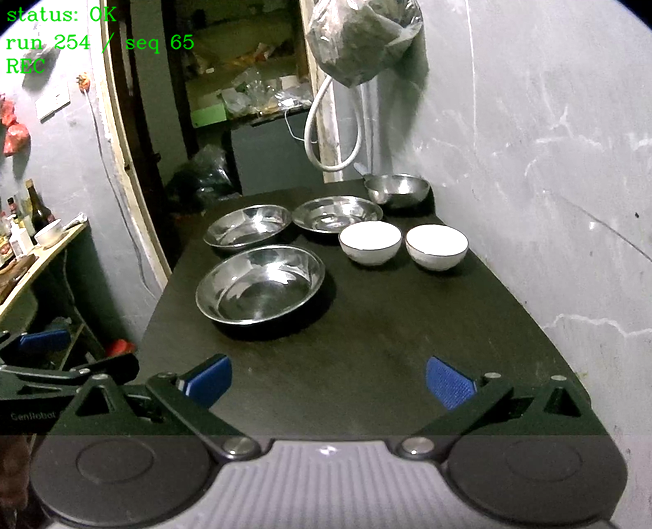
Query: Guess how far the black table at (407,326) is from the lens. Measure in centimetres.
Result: 31.8
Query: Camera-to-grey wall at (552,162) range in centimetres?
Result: 23.6
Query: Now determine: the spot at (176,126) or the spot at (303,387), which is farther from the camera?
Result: spot at (176,126)
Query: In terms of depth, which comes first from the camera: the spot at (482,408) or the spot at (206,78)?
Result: spot at (482,408)
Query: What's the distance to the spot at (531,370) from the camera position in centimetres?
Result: 23.7
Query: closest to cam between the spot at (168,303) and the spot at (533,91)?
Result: spot at (533,91)
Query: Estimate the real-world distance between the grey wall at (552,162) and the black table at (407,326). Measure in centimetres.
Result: 23.7
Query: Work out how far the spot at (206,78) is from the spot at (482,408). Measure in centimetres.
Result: 228.5
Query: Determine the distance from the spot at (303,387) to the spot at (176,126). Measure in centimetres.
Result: 214.5
